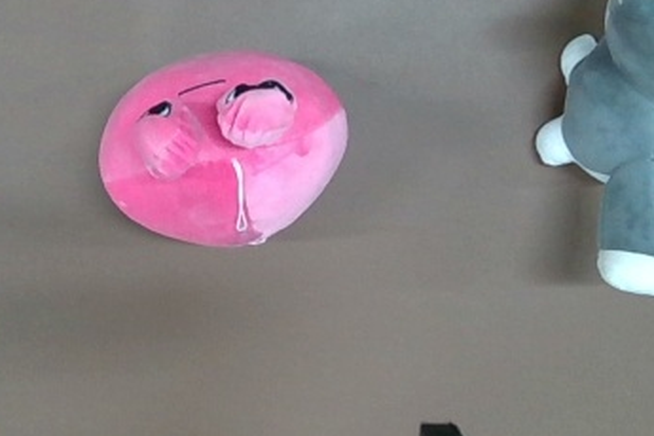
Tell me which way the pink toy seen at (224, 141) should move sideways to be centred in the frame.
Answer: Right
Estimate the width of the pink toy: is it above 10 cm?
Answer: Yep
